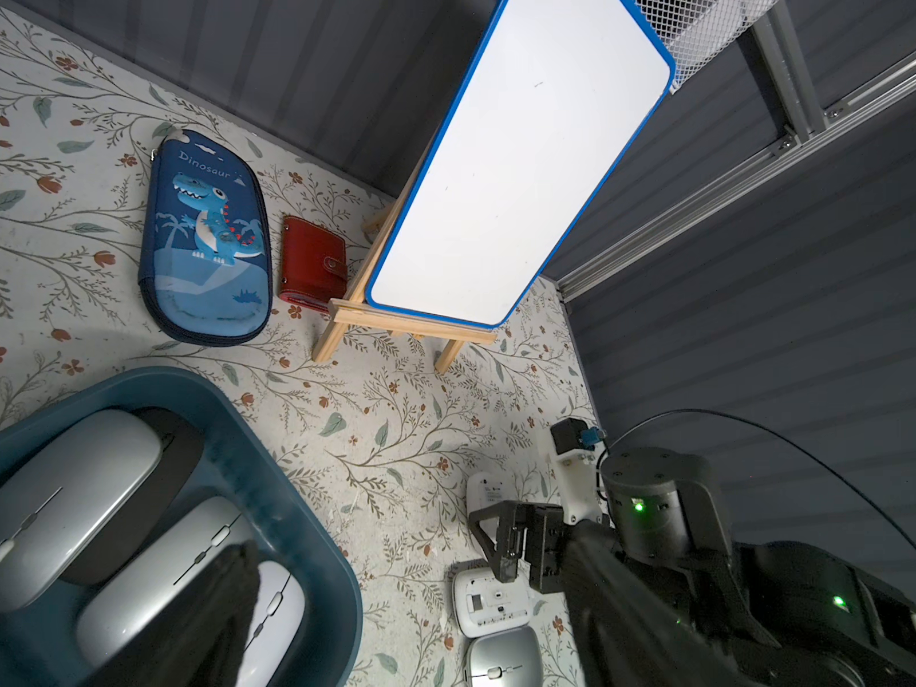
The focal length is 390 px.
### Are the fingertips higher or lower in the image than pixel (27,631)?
higher

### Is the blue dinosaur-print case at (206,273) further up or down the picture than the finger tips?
up

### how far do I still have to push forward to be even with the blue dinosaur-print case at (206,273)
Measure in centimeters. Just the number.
27.5

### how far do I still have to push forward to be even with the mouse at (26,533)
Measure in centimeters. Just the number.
8.3

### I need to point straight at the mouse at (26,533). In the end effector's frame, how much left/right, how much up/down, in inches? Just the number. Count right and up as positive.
(-8.2, -3.7)

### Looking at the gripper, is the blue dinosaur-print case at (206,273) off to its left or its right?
left

